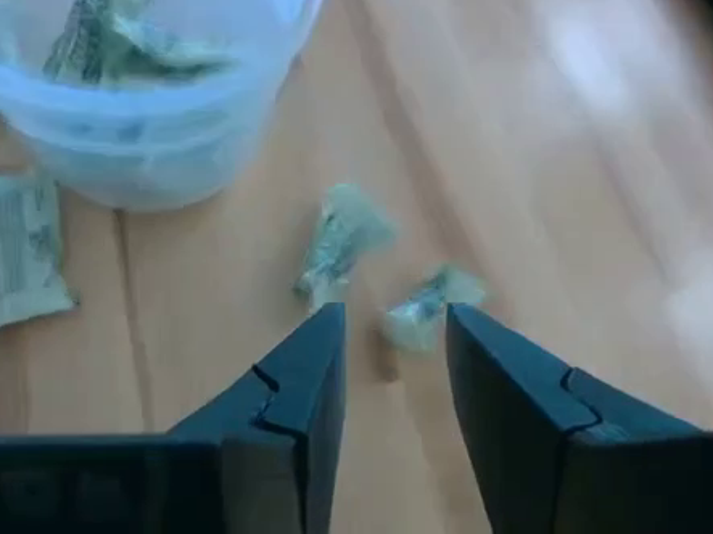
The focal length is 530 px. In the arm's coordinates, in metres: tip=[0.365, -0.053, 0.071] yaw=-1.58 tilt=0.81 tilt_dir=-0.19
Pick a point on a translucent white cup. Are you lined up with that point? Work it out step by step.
Translucent white cup: pixel (147, 148)
Going straight down, the gripper lands at: (342, 395)
Error right in the picture ≈ -0.063 m
Error up in the picture ≈ 0.050 m
Picture right, in the arm's axes = (cos(yaw), sin(yaw)) = (cos(-1.58), sin(-1.58)) = (-0.009, -1.000)
Picture up, in the arm's axes = (-sin(yaw), cos(yaw)) = (1.000, -0.009)
Move = error right * picture right + error up * picture up = -0.063 * (-0.009, -1.000) + 0.050 * (1.000, -0.009) = (0.051, 0.063) m
New position = tip + move = (0.365, -0.053) + (0.051, 0.063) = (0.416, 0.010) m
Distance to move = sqrt(0.051^2 + 0.063^2) = 0.081 m
Lined up (within 0.02 m)? 0.081 >= 0.02, so no
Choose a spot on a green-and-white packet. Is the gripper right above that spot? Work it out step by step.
Green-and-white packet: pixel (12, 203)
Going straight down, the gripper lands at: (342, 395)
Error right in the picture ≈ -0.119 m
Error up in the picture ≈ 0.059 m
Picture right, in the arm's axes = (cos(yaw), sin(yaw)) = (cos(-1.58), sin(-1.58)) = (-0.009, -1.000)
Picture up, in the arm's axes = (-sin(yaw), cos(yaw)) = (1.000, -0.009)
Move = error right * picture right + error up * picture up = -0.119 * (-0.009, -1.000) + 0.059 * (1.000, -0.009) = (0.060, 0.118) m
New position = tip + move = (0.365, -0.053) + (0.060, 0.118) = (0.425, 0.065) m
Distance to move = sqrt(0.060^2 + 0.118^2) = 0.132 m
Lined up (within 0.02 m)? 0.132 >= 0.02, so no
